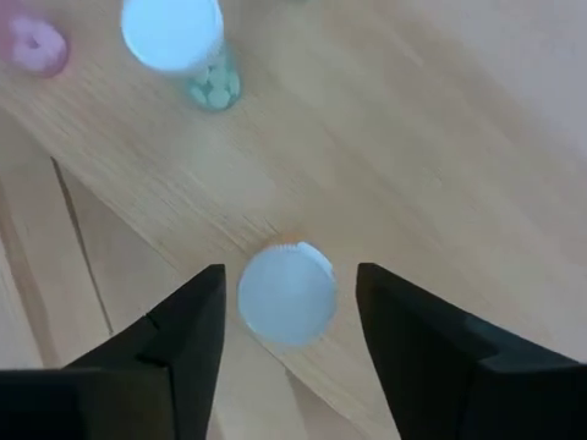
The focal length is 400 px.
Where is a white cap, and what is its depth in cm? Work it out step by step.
Pixel: (287, 280)
Edges: (287, 245), (287, 345)
Size in the image = 345 - 245 = 100 px
Real size ≈ 2.6 cm
Depth = focal length * real size / size in the image = 400 * 2.6 / 100 = 10.4 cm
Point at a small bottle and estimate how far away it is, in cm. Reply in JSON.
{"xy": [171, 28], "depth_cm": 10.2}
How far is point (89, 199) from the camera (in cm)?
21.4
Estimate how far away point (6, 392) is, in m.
0.03
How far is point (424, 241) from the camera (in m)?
0.16
